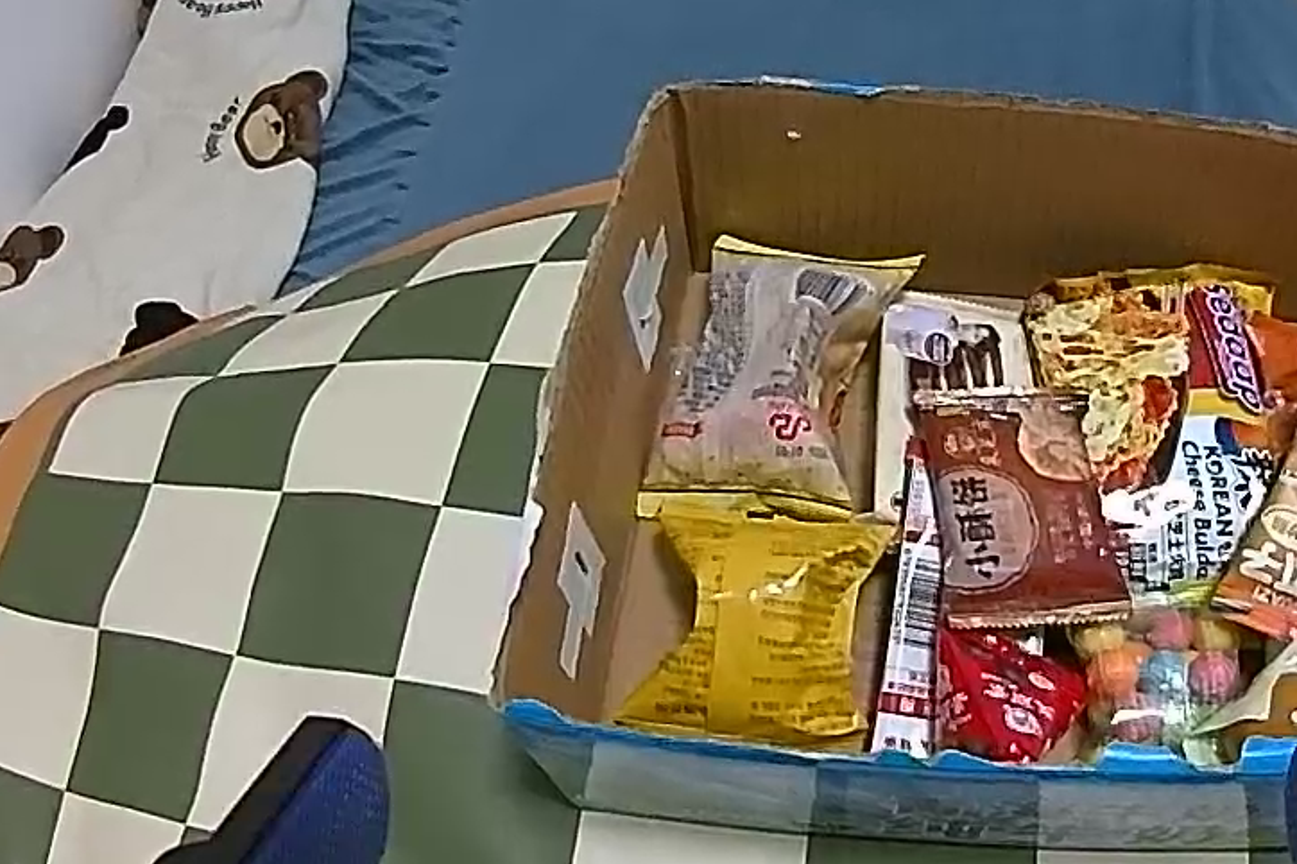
If this photo is mirrored horizontally, which side of the brown packet at <1013, 513> will the crinkly yellow packet at <760, 633> be on, right or left? Return JSON.
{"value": "right"}

Once the image is turned upside down by a half-turn rotation, is the crinkly yellow packet at <760, 633> on the left or right of the brown packet at <1013, 513>? Return JSON.
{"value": "right"}

